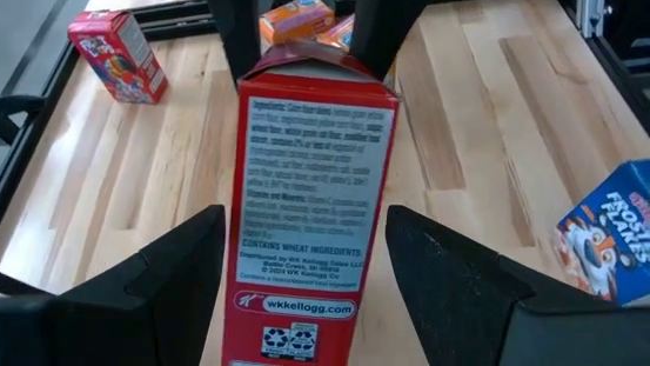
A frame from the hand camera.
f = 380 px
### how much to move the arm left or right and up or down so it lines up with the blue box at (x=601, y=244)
Right 228 millimetres, down 99 millimetres.

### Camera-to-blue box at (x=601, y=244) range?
276 millimetres.

